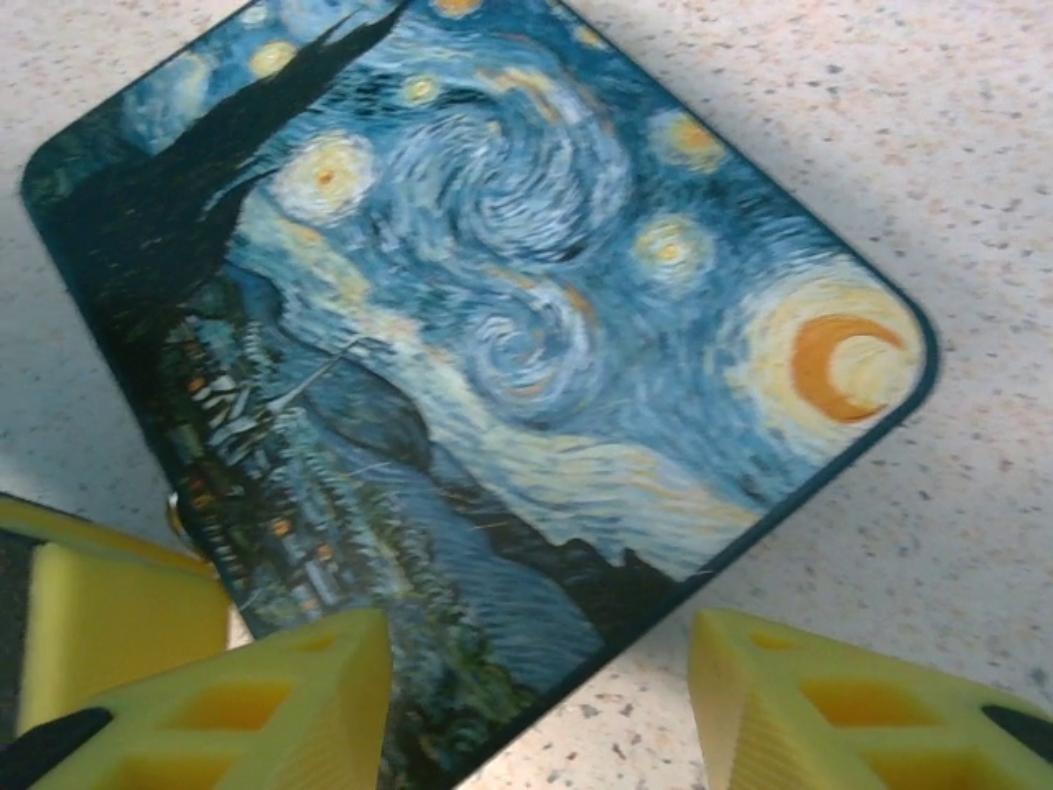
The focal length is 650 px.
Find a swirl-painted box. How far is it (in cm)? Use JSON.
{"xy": [481, 354], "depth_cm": 12.2}
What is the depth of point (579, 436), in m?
0.114
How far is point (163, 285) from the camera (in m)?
0.137
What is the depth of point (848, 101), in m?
0.213
